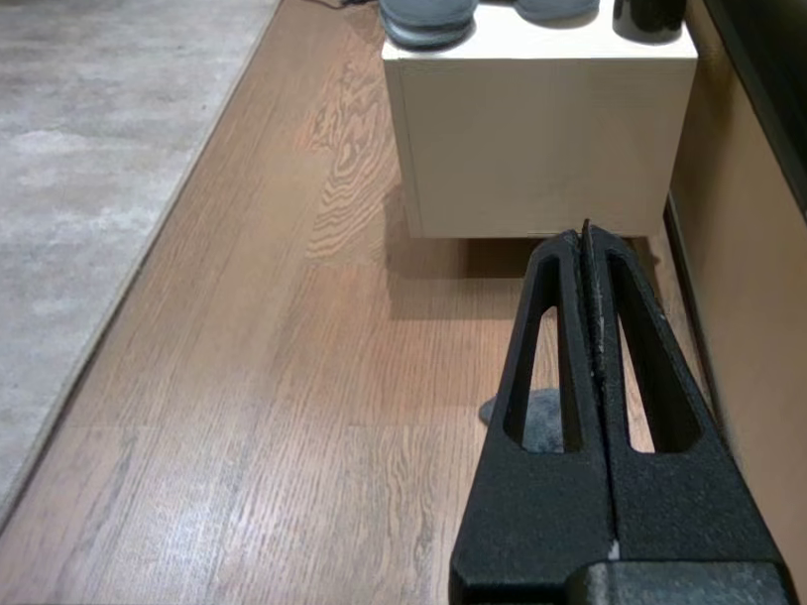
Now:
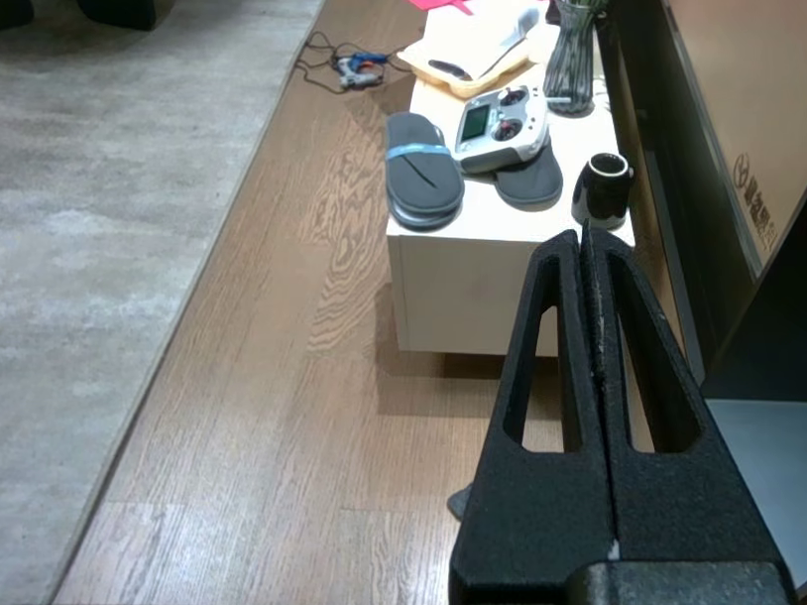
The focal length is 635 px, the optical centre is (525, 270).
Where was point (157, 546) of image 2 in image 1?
[126, 475]
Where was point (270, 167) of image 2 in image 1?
[262, 79]
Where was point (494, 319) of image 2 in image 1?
[523, 185]
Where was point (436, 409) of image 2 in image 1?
[460, 311]
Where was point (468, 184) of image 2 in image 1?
[481, 4]
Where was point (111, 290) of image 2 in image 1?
[81, 205]
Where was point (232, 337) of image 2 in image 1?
[219, 247]
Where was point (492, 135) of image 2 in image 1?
out of view
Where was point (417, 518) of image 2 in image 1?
[443, 431]
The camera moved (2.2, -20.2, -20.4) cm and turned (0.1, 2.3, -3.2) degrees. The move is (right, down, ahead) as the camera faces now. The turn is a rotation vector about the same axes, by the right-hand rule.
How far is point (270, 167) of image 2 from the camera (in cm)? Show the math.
Match in image 1: (262, 79)
Lens distortion: small
Without the rotation = (262, 79) rotated by (-0.1, -2.3, 3.2) degrees = (243, 62)
Parallax in y = 62 - 167 = -105 px
Pixels from centre = 62 - 270 = -208 px
Depth = (focal length * move down - pixels from centre * move ahead) / parallax = (635 * (-20.2) - (-208) * (-20.4)) / (-105) = (-12827 - 4243.2) / (-105) = -17070.2 / (-105) = 162.6 cm
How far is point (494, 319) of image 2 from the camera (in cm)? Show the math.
Match in image 1: (523, 185)
Lens distortion: small
Without the rotation = (523, 185) rotated by (-0.1, -2.3, 3.2) degrees = (502, 185)
Parallax in y = 185 - 319 = -134 px
Pixels from centre = 185 - 270 = -85 px
Depth = (focal length * move down - pixels from centre * move ahead) / parallax = (635 * (-20.2) - (-85) * (-20.4)) / (-134) = (-12827 - 1734) / (-134) = -14561 / (-134) = 108.7 cm
